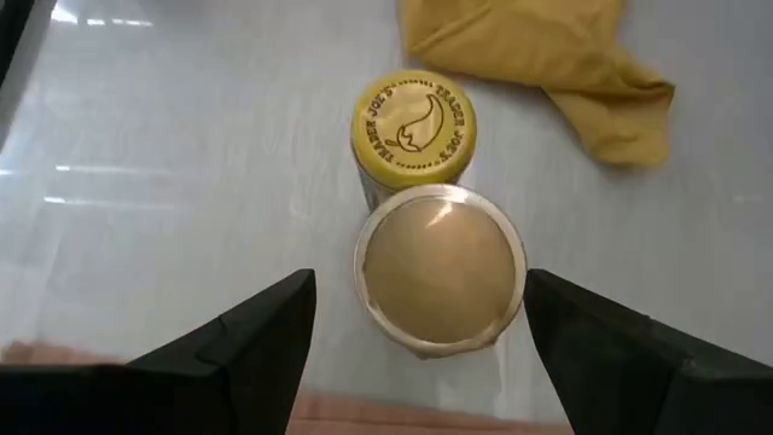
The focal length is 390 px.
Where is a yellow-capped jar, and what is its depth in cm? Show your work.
Location: (413, 127)
Edges: (352, 150), (473, 112)
Size in pixels = sqrt((473 - 352)**2 + (150 - 112)**2) = 127 px
Actual size ~ 4.8 cm
Depth = focal length * actual size / size in pixels = 390 * 4.8 / 127 = 14.7 cm
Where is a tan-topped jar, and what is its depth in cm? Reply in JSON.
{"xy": [439, 268], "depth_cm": 12.7}
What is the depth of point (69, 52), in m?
0.299
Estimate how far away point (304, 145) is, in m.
0.268
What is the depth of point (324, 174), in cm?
26.2
